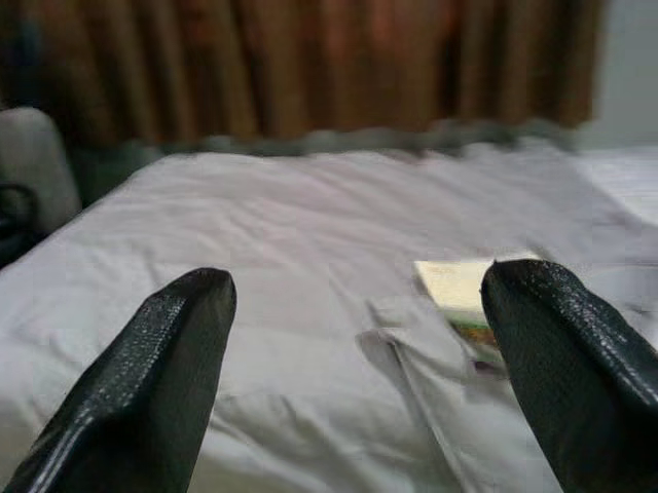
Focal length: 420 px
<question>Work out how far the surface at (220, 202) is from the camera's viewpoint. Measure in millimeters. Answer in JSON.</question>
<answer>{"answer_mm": 1031}</answer>
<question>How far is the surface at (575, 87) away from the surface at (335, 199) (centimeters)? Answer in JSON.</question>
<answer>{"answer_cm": 70.7}</answer>
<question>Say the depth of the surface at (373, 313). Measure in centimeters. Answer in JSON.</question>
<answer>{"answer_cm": 54.7}</answer>
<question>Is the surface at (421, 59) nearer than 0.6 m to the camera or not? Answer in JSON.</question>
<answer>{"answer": false}</answer>
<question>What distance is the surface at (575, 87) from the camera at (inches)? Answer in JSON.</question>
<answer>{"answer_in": 42.6}</answer>
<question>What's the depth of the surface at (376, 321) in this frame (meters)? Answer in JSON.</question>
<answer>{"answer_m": 0.540}</answer>
